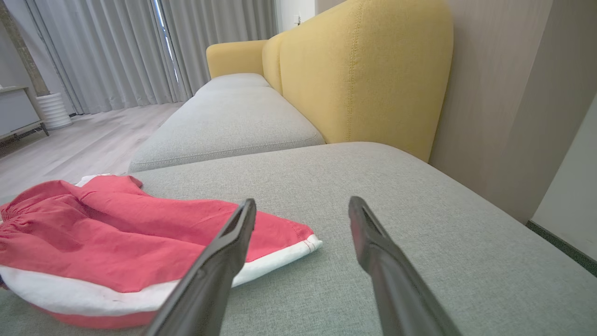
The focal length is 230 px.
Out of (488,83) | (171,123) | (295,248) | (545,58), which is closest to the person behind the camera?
(295,248)

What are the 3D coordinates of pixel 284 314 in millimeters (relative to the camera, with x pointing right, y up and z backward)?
(-11, -103, -184)

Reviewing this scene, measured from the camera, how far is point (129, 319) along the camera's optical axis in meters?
0.17

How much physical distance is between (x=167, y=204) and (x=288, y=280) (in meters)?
0.15

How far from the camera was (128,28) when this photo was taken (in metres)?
2.81

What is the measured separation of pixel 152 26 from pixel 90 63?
952 mm

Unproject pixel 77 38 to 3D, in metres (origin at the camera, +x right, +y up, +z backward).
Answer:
(-2.782, 1.860, -2.722)

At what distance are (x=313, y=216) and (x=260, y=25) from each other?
363.7 cm

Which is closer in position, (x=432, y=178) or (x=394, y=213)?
(x=394, y=213)

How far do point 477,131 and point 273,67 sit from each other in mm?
1475

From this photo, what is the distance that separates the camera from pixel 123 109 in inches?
124.17

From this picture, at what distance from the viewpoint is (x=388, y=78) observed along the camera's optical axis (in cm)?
56.3

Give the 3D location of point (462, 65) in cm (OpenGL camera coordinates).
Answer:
(42.8, 31.5, -58.5)

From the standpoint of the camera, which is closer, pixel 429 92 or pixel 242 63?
pixel 429 92

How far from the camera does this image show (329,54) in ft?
2.08

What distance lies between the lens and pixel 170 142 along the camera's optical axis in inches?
25.22

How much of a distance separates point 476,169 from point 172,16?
3.73 m

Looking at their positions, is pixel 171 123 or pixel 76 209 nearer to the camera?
pixel 76 209

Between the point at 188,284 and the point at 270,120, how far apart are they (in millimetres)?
721

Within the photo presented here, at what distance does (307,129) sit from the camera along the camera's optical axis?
0.71 m

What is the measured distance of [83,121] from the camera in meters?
2.73

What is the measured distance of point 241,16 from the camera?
9.851 ft

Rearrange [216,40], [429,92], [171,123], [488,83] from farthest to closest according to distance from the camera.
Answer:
[216,40] > [171,123] > [429,92] > [488,83]
